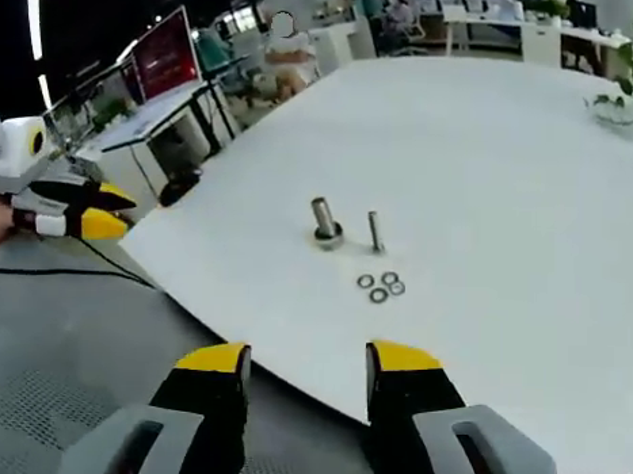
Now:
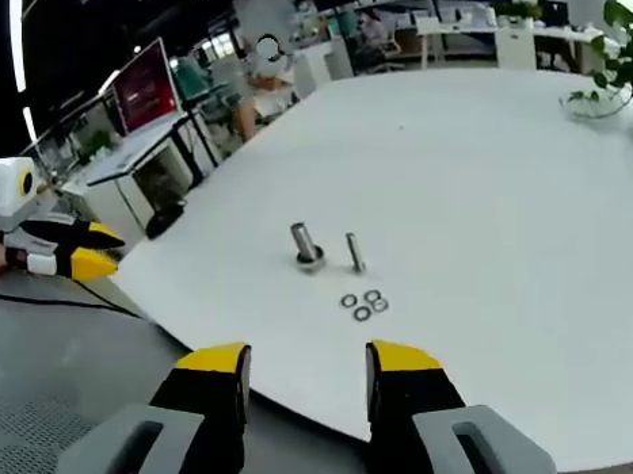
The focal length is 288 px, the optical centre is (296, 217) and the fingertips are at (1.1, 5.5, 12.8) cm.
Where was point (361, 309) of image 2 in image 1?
[378, 291]
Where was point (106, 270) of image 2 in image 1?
[117, 230]
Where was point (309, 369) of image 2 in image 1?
[318, 348]
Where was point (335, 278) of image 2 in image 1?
[353, 256]
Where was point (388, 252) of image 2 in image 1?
[407, 234]
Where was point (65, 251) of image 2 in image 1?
[75, 211]
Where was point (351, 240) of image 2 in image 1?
[373, 218]
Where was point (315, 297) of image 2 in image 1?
[330, 275]
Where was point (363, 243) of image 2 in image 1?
[383, 223]
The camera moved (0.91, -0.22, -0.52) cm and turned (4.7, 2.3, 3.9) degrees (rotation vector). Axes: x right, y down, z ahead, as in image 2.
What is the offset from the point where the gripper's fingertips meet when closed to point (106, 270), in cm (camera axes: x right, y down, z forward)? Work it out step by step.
Match in image 1: (117, 230)
Lens distortion: too large to triangulate
Estimated depth: about 23.2 cm
Right of the camera: about -18.6 cm
Down from the camera: about 5.2 cm
Offset = (right, down, depth) - fingertips = (-18.6, 5.2, 23.2) - (1.1, 5.5, 12.8) = (-19.7, -0.3, 10.4) cm
Between the fingers? no
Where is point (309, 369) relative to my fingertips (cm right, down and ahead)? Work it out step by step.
Match in image 1: (318, 348)
Lens distortion: too large to triangulate
Estimated depth: about 25.8 cm
Right of the camera: about 1.3 cm
Down from the camera: about 15.1 cm
Offset = (right, down, depth) - fingertips = (1.3, 15.1, 25.8) - (1.1, 5.5, 12.8) = (0.2, 9.6, 13.0) cm
Between the fingers? no
